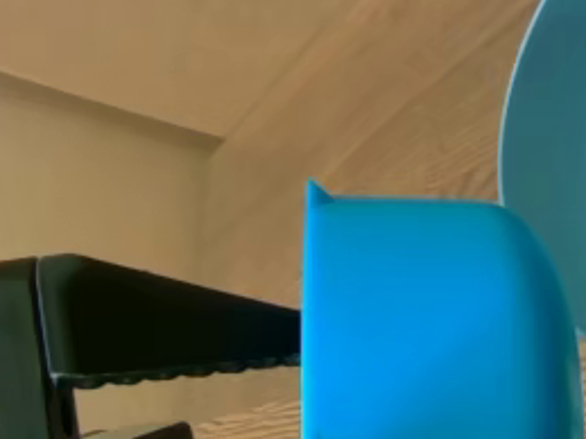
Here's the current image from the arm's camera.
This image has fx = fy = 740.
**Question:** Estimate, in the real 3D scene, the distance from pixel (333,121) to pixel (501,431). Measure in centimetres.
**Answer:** 59.1 cm.

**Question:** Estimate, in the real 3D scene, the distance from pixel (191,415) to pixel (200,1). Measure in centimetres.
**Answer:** 46.9 cm.

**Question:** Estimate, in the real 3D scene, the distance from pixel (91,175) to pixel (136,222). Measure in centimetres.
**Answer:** 7.4 cm.

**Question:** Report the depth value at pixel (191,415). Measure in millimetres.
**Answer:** 871 mm.

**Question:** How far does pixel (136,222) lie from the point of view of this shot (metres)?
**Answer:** 0.883 m.

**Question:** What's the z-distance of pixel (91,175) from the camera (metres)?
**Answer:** 0.872 m.

